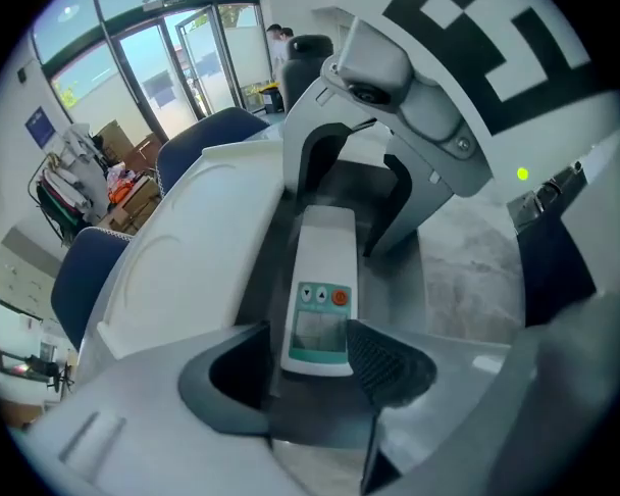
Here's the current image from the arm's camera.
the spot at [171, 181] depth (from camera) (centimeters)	26.8
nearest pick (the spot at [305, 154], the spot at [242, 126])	spot at [305, 154]
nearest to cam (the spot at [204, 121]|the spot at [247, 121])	spot at [204, 121]
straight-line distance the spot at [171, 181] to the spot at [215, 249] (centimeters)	34.7
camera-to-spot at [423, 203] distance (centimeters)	10.2
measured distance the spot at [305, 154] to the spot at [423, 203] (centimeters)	10.3
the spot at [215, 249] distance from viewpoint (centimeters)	9.7
